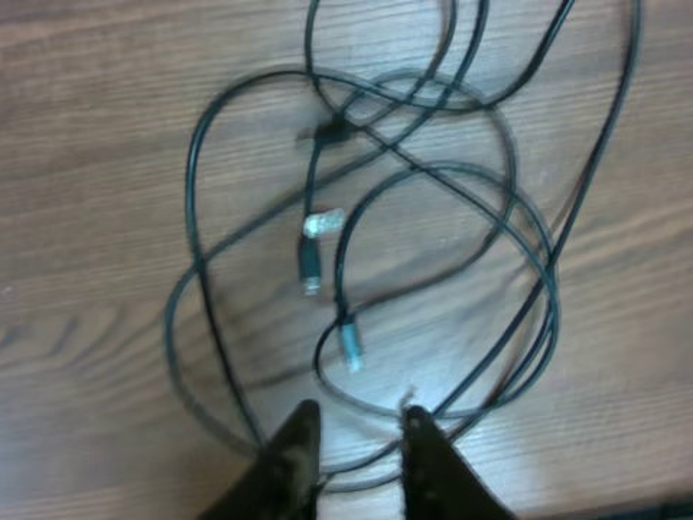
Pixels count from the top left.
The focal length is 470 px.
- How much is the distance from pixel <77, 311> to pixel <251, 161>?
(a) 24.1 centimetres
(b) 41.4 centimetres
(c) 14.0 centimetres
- (c) 14.0 centimetres
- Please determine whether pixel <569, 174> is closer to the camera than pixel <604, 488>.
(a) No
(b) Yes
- (b) Yes
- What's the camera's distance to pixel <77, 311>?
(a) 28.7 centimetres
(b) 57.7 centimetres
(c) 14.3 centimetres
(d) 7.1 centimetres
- (a) 28.7 centimetres
